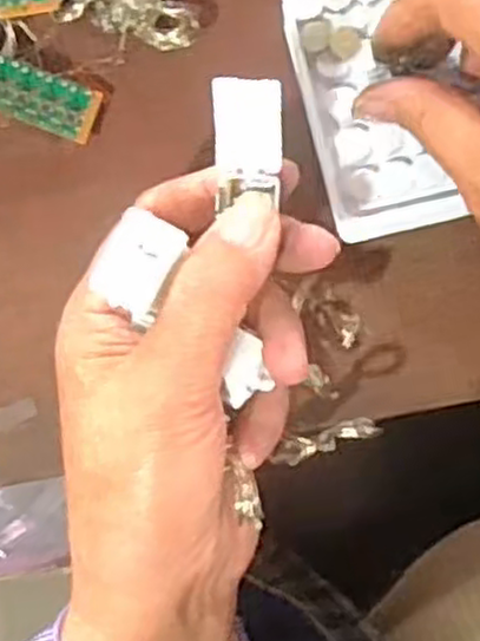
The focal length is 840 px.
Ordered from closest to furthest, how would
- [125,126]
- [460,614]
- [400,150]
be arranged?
[400,150] → [125,126] → [460,614]

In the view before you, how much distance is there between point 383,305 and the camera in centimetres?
32.7

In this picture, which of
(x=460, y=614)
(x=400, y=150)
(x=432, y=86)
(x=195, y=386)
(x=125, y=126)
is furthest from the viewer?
(x=460, y=614)

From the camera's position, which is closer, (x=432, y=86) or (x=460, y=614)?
(x=432, y=86)

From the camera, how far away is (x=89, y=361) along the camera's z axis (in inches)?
10.18

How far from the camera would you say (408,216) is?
11.90 inches

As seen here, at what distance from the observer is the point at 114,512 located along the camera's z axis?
0.245 m

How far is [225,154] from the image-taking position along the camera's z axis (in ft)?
0.823

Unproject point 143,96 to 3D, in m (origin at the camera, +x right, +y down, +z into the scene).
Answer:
(-0.040, -0.094, 0.344)

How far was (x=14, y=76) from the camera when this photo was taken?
0.320 metres

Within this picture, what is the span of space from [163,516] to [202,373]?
43mm

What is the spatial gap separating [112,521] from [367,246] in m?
0.146

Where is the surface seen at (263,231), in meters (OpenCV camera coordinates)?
(0.007, -0.026, 0.245)

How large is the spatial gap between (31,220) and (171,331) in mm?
125

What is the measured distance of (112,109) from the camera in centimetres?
34.0

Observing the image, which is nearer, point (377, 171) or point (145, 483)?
point (145, 483)

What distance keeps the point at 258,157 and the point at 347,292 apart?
0.094 metres

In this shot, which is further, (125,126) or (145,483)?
(125,126)

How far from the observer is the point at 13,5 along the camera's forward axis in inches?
11.58

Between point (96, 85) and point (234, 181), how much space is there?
0.368ft

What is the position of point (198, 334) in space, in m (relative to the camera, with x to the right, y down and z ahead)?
(-0.012, 0.004, 0.238)

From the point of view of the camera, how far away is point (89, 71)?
0.334 metres

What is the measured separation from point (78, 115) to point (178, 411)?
14.4cm
